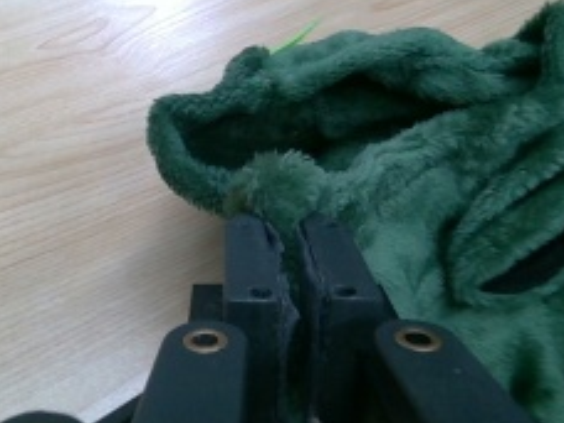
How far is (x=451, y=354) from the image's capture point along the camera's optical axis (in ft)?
0.229

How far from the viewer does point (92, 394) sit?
156 mm

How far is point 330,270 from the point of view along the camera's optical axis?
84mm

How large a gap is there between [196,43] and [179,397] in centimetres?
21.8

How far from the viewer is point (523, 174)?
0.154 meters

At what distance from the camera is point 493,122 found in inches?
6.07

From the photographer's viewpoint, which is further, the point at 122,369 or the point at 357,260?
the point at 122,369

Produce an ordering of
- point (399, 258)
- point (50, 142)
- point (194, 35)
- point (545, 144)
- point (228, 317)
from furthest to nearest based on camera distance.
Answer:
point (194, 35) > point (50, 142) > point (545, 144) > point (399, 258) > point (228, 317)

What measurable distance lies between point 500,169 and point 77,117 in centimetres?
15.6

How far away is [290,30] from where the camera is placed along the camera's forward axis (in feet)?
0.890

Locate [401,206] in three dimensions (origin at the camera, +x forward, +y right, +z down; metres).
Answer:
(0.136, 0.029, -0.001)

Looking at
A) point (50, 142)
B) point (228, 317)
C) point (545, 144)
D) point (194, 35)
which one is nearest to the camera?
point (228, 317)

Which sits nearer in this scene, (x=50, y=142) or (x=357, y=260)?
(x=357, y=260)

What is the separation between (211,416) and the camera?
0.057 meters

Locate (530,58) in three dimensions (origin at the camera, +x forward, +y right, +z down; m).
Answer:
(0.160, 0.069, -0.043)

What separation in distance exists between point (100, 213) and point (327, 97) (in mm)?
92

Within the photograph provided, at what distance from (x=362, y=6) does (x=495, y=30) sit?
7.6 cm

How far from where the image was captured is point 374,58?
0.153m

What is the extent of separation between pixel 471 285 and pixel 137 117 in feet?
0.469

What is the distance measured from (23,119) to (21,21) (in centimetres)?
6.0

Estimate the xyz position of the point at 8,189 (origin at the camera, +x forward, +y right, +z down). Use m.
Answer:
(0.186, -0.100, -0.008)

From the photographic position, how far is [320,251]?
89 millimetres

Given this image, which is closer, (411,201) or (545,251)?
(411,201)
